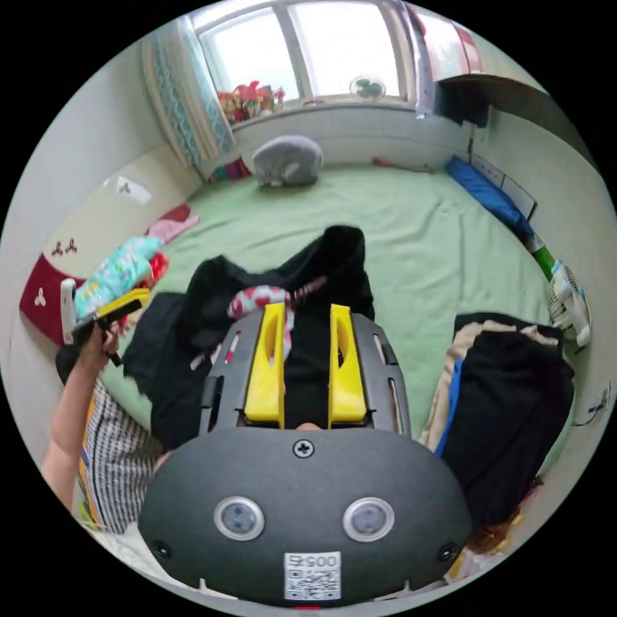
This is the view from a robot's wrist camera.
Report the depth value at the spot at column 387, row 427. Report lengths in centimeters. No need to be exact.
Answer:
That's 5 cm.
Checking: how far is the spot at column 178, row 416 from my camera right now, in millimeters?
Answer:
It's 321 mm away.
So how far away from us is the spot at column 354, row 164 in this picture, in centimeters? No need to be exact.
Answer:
Roughly 95 cm.
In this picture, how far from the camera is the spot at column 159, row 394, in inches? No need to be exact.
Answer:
14 in from the camera.
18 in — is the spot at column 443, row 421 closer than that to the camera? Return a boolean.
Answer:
True
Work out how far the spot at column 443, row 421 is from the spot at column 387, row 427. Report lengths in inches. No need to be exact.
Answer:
About 10 in apart.
